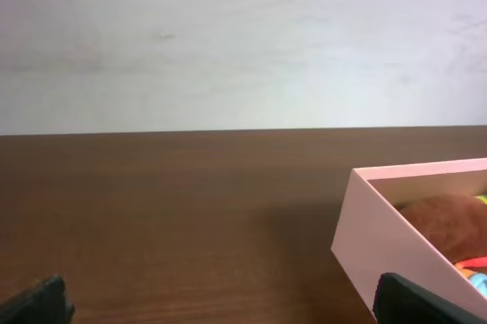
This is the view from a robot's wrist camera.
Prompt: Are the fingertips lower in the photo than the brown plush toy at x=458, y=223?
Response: yes

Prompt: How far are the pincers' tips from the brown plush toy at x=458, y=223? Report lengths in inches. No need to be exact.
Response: 11

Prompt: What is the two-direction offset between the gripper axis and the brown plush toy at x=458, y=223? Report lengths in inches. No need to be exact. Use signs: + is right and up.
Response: (8, -3)

